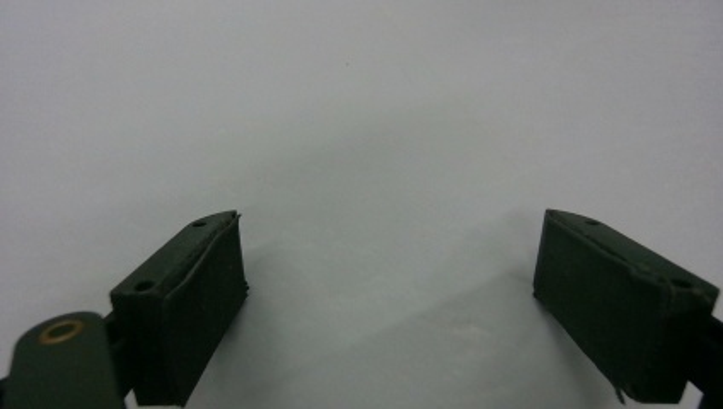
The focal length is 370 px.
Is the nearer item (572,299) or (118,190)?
(572,299)

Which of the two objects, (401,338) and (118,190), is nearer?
(401,338)

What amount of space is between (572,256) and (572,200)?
49 mm

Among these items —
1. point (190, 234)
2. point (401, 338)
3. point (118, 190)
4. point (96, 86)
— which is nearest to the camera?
point (190, 234)

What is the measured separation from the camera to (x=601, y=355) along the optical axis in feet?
0.227

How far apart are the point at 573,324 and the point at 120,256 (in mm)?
117

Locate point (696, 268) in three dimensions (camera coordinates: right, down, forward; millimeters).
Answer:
(96, 18, 105)

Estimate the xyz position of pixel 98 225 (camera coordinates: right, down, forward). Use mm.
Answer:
(-79, 6, 110)

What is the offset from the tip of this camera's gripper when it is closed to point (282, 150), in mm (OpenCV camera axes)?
(-36, -26, 10)

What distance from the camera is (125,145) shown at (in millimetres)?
125

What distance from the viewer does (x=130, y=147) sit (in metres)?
0.124

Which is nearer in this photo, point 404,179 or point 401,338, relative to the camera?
point 401,338

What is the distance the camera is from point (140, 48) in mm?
148

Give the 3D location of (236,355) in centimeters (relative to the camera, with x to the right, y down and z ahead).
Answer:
(-3.2, 3.8, 9.3)

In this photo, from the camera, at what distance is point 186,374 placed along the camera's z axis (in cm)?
6.4

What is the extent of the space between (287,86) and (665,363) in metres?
0.131

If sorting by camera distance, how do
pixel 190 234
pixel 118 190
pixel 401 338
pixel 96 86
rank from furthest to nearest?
pixel 96 86 > pixel 118 190 > pixel 401 338 > pixel 190 234

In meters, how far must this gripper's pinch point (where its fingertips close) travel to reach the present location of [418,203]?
0.011

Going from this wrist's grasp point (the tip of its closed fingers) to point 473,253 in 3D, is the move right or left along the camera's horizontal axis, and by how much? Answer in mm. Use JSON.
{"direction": "right", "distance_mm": 23}

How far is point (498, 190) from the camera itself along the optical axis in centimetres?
11.7

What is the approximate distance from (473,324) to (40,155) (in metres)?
0.147

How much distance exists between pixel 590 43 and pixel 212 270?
17.0 centimetres

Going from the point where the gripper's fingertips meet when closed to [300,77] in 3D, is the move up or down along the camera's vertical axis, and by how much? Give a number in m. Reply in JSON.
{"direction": "up", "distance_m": 0.056}

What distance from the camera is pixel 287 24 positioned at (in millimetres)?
157

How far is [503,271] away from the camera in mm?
104

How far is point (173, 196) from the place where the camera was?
115mm
